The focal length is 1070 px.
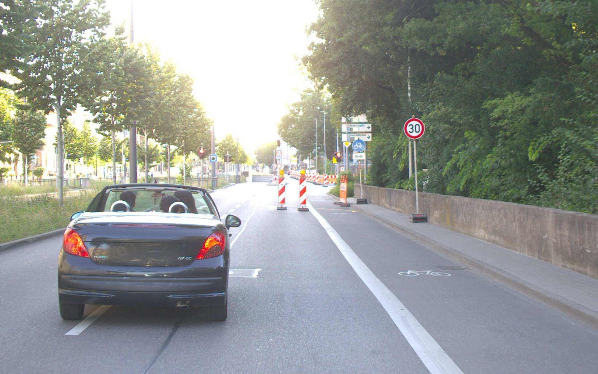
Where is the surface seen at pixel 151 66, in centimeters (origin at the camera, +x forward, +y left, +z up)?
(4113, 562, 446)

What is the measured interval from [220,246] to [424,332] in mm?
2151

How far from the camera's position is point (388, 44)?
113 ft

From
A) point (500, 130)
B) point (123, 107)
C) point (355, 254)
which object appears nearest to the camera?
point (355, 254)

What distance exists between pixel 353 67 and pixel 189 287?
1322 inches

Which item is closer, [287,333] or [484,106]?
[287,333]

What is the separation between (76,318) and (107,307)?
461mm

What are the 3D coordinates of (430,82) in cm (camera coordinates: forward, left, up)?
(3531, -442, 331)

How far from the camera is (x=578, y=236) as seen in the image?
594 inches

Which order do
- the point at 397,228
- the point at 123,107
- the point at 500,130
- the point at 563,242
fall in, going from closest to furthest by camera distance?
the point at 563,242, the point at 500,130, the point at 397,228, the point at 123,107

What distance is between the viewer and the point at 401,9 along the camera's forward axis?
117ft

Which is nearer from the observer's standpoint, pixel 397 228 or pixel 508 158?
pixel 508 158

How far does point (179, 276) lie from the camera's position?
385 inches

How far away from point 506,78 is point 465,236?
4.08m

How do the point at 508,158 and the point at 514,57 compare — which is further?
the point at 514,57

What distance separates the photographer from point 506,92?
2570 cm

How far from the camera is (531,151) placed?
2240 cm

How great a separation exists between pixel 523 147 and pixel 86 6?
1444 cm

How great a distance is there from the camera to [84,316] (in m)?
10.3

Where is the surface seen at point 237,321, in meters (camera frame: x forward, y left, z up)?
(10.70, 0.60, -1.38)

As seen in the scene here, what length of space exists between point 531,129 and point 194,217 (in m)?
12.7

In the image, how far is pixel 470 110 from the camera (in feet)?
86.0

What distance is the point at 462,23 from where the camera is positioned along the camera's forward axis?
92.9ft
